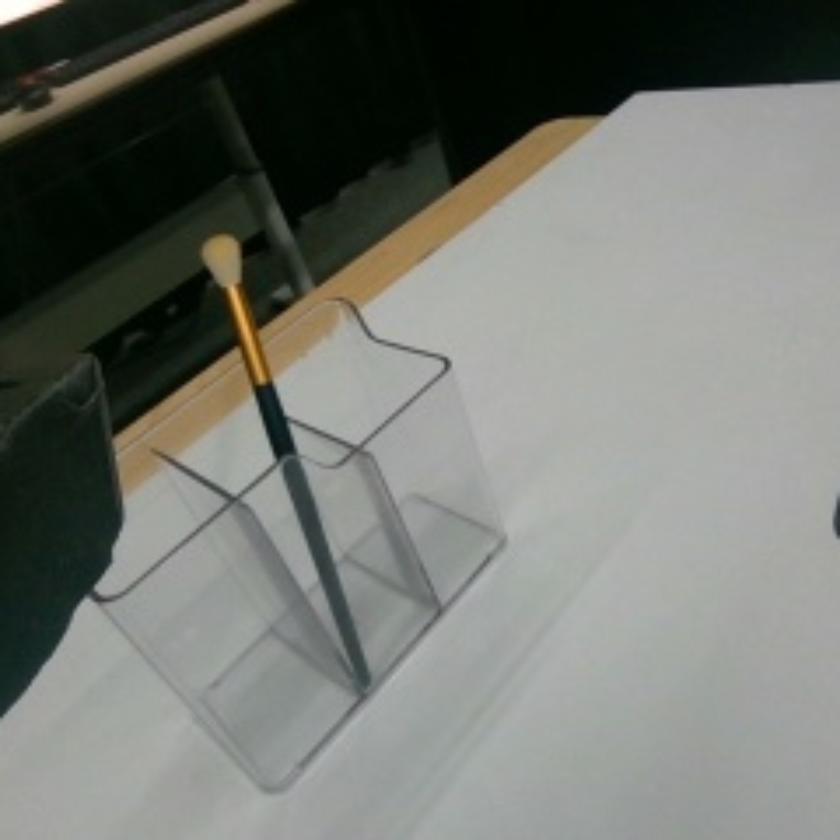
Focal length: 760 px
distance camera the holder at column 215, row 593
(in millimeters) 204 millimeters
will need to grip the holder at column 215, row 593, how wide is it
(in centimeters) 12.1 centimeters
